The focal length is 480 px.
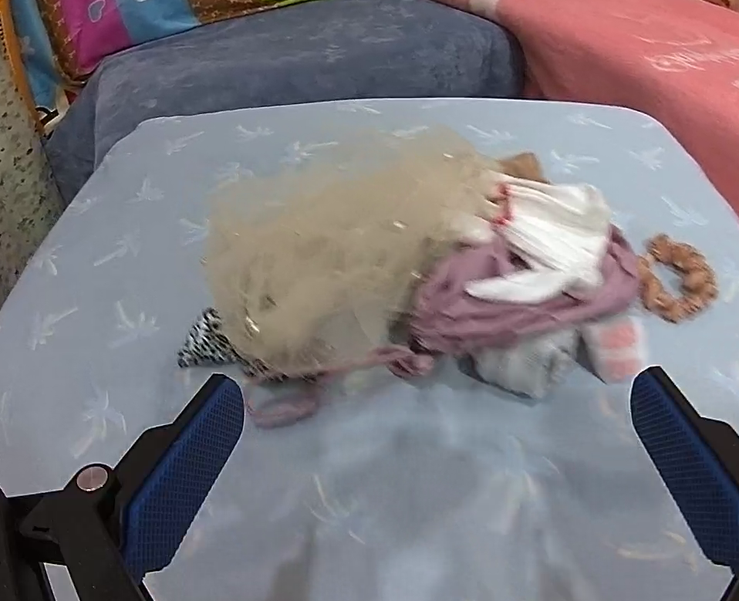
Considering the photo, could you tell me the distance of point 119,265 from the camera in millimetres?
361

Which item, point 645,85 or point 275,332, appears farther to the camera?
point 645,85

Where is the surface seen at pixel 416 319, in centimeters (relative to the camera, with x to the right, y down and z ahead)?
(2.4, 1.0, 24.5)

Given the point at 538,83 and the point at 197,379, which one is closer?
the point at 197,379

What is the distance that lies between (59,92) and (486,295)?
0.973 m

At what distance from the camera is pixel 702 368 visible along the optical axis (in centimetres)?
24.7

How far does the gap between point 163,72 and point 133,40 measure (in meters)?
0.233

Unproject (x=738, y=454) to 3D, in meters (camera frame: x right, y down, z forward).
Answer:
(0.067, 0.032, 0.066)

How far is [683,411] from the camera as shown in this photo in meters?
0.082

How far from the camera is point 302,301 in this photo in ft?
0.815

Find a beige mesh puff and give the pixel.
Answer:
[312,258]

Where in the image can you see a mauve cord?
(305, 397)

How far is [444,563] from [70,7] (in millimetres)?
969

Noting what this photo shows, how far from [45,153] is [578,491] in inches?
38.25

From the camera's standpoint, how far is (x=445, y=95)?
2.392 feet

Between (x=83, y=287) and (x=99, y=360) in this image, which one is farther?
(x=83, y=287)

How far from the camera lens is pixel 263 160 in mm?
444

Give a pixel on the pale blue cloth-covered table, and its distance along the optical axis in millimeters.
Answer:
(42, 320), 326 millimeters

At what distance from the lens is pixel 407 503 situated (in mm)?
223

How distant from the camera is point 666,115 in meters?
0.476
